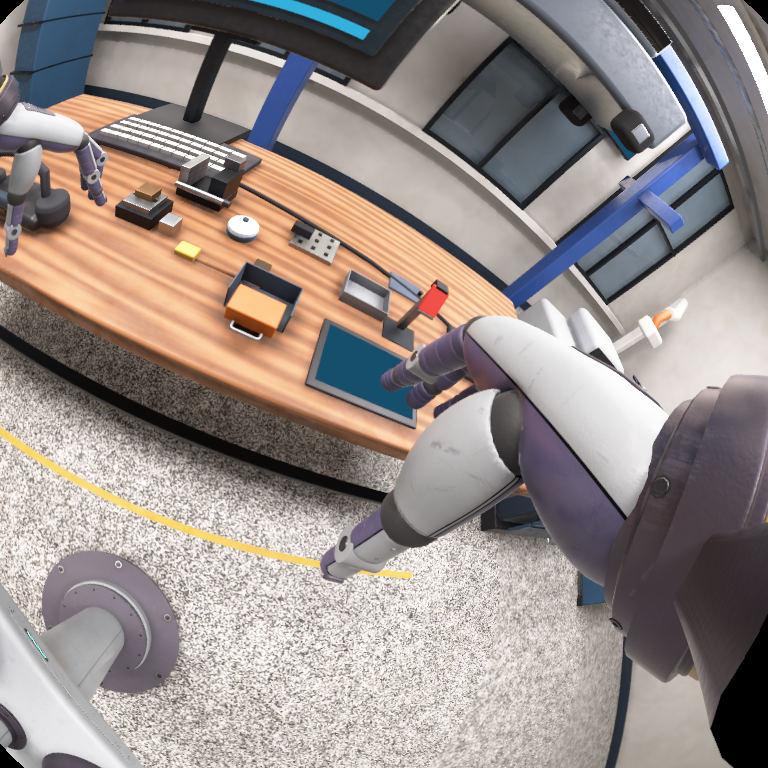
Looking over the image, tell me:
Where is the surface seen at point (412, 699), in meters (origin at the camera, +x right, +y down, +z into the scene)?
(0.136, 1.502, 0.972)

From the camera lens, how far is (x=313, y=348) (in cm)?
65.9

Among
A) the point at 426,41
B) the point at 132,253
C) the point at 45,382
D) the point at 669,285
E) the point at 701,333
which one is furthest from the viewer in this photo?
the point at 669,285

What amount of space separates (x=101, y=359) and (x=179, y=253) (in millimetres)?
886

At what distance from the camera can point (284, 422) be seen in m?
1.373

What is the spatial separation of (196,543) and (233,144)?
59.15 inches

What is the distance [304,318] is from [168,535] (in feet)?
3.094

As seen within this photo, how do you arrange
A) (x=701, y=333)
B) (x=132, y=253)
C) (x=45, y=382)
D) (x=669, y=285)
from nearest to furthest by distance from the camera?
1. (x=132, y=253)
2. (x=45, y=382)
3. (x=701, y=333)
4. (x=669, y=285)

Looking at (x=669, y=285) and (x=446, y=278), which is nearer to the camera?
(x=446, y=278)

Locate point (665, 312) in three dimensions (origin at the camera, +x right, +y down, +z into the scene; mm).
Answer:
(2863, -727, 2271)

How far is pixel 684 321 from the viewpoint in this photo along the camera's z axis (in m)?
2.936

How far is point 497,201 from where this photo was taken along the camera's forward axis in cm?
275.6

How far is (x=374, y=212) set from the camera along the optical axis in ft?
3.706

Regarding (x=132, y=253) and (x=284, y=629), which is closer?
(x=132, y=253)

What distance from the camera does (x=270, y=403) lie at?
1.841 ft

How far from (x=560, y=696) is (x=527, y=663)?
73.0 cm

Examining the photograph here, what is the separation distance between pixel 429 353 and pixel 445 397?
0.681 metres

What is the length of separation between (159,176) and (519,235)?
11.164 ft

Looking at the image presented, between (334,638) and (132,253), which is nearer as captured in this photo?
(132,253)

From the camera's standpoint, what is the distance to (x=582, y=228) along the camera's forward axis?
229.4cm

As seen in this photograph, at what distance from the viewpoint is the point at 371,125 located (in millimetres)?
2250

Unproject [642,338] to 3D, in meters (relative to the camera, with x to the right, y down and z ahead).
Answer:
(3.461, -0.609, 3.233)

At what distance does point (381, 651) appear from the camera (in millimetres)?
1059
